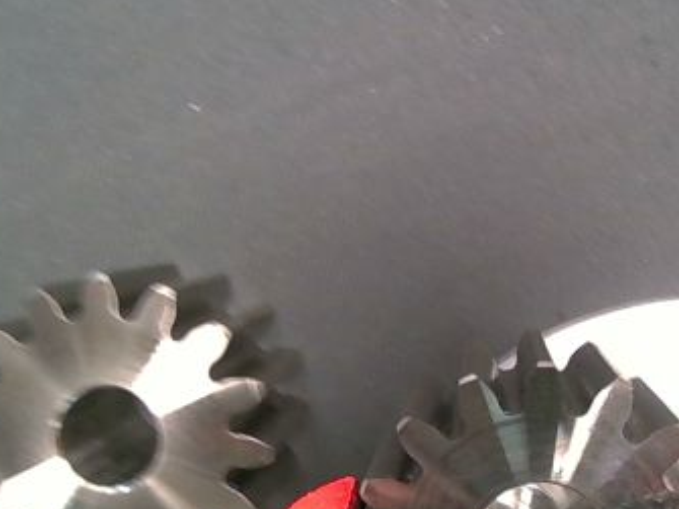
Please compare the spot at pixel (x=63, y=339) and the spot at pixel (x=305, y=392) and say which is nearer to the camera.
spot at pixel (x=63, y=339)

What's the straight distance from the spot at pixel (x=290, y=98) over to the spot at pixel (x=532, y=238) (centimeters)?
5.1

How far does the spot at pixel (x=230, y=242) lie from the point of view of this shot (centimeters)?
15.0

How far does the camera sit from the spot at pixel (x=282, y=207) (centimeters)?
14.8

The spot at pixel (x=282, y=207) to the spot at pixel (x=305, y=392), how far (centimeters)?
3.5

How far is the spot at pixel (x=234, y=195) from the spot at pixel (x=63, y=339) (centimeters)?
4.1

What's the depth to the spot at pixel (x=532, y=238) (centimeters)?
14.1

